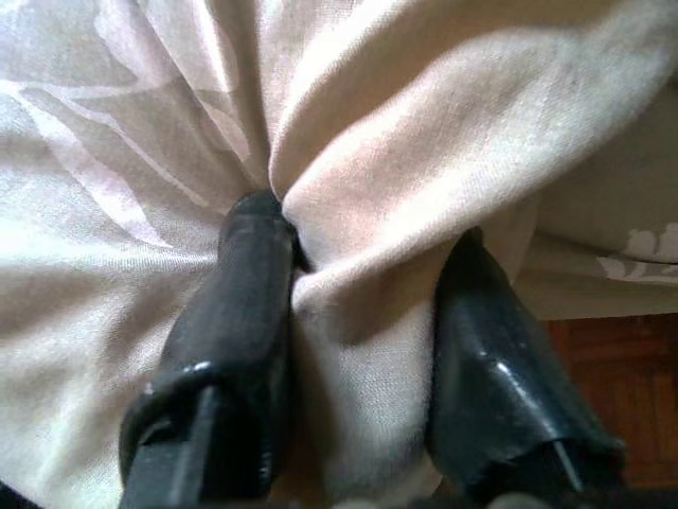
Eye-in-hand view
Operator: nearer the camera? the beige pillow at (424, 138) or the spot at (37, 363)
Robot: The beige pillow at (424, 138)
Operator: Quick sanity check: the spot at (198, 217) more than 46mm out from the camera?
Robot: Yes
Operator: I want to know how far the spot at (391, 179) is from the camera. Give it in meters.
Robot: 0.059m
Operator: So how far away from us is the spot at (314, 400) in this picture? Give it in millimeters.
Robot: 62mm
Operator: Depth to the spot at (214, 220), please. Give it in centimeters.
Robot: 9.0cm
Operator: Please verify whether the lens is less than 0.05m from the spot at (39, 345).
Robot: No
